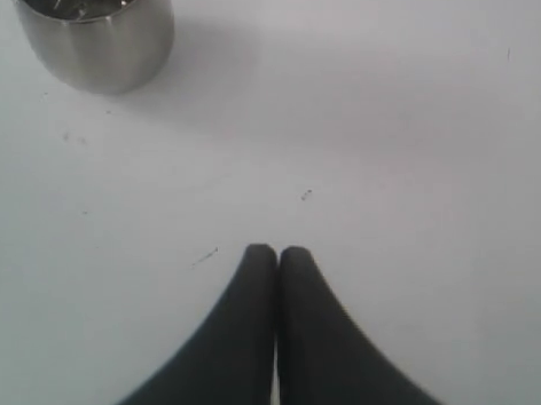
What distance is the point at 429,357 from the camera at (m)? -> 0.295 metres
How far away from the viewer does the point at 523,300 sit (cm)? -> 30.7 centimetres
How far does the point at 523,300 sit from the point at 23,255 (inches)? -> 10.5 inches
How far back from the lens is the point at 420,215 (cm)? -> 32.2 centimetres
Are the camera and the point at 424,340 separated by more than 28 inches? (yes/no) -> No
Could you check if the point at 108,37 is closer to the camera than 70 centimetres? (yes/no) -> Yes
